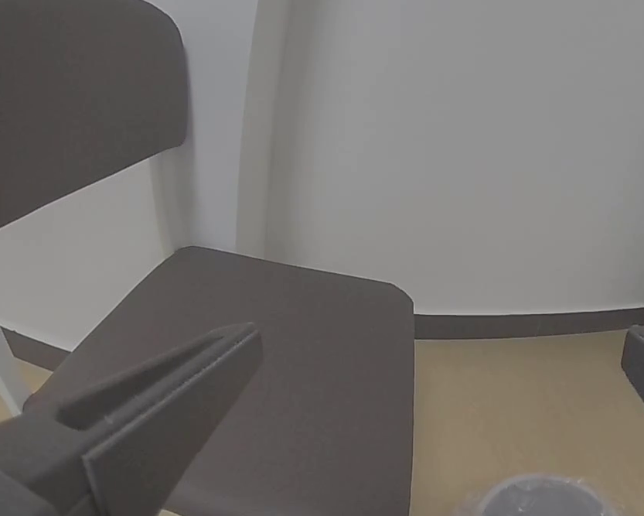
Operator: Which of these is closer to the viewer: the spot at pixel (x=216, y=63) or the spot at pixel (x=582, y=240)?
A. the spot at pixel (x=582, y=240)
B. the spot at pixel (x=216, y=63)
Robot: B. the spot at pixel (x=216, y=63)
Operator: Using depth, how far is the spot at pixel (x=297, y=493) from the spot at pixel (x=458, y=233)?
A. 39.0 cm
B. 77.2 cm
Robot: B. 77.2 cm
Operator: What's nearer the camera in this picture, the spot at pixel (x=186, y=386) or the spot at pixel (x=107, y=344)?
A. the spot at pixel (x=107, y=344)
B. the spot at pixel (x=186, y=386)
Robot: B. the spot at pixel (x=186, y=386)
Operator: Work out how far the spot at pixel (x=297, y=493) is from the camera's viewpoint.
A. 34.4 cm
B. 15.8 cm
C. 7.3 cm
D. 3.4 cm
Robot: A. 34.4 cm
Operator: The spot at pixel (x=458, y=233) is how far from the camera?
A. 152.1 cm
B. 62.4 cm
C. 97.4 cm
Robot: C. 97.4 cm
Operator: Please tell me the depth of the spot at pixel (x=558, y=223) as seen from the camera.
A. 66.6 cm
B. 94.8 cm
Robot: B. 94.8 cm
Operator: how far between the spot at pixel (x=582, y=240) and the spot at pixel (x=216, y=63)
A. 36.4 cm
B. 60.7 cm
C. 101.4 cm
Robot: C. 101.4 cm
